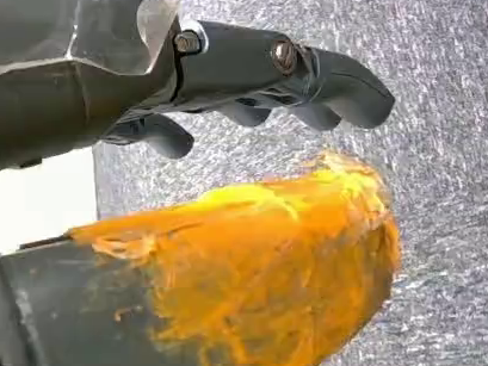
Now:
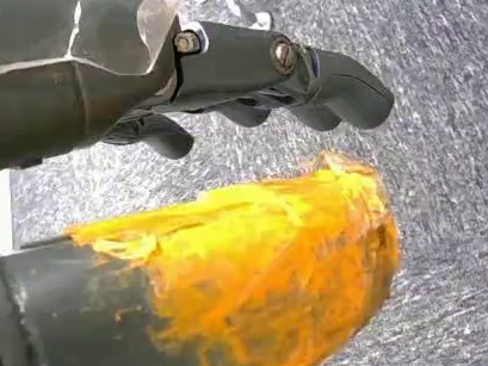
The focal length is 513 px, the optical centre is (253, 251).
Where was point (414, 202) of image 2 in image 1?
out of view
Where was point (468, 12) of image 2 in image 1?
out of view
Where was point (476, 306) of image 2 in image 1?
out of view
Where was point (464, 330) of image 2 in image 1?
out of view
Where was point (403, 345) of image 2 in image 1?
out of view
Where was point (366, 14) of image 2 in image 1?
out of view
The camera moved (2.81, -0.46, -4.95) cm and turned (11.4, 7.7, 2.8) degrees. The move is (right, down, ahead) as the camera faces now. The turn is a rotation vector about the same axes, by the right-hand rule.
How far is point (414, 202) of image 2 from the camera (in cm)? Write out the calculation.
Same point in image 1: out of view, so can't triangulate
Depth by eye: about 62.5 cm
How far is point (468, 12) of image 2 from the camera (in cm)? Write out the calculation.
Same point in image 1: out of view, so can't triangulate
Depth by eye: about 59.9 cm
